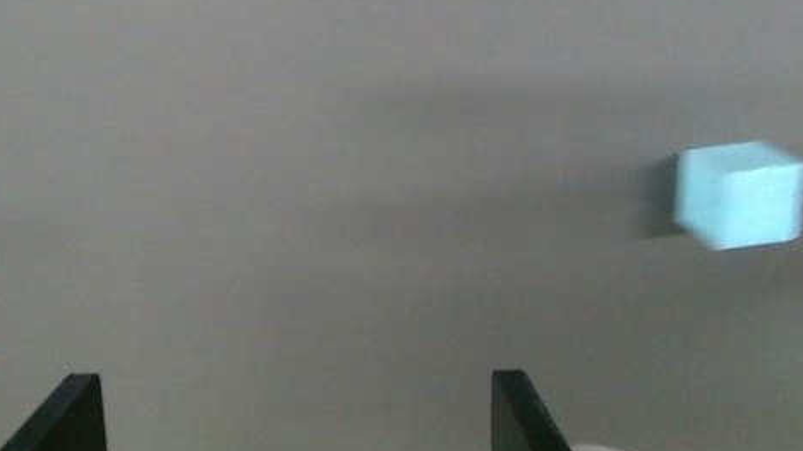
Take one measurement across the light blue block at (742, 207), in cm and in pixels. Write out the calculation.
True size ~ 8.2 cm
Opposite edges: (742, 143), (742, 246)
Apparent size = 246 - 143 = 103 px
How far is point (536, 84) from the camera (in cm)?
50.4
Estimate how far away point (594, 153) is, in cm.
52.3
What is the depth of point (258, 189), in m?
0.520
